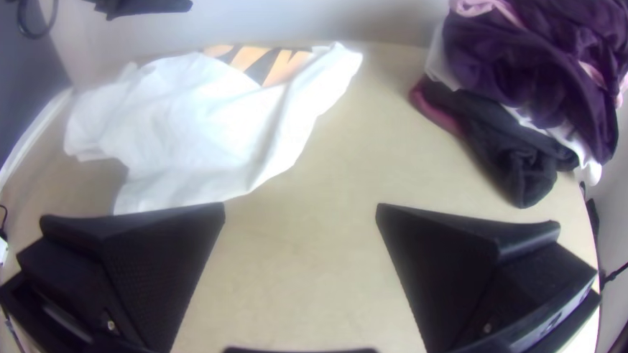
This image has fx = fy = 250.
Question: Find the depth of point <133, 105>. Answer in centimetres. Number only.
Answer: 22.2

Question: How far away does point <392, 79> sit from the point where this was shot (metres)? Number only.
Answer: 0.338

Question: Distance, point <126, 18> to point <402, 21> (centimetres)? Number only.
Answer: 89.9

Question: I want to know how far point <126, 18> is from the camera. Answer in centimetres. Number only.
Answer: 53.9

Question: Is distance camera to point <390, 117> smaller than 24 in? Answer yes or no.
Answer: Yes.

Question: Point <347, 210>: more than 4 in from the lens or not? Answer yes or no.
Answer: Yes.

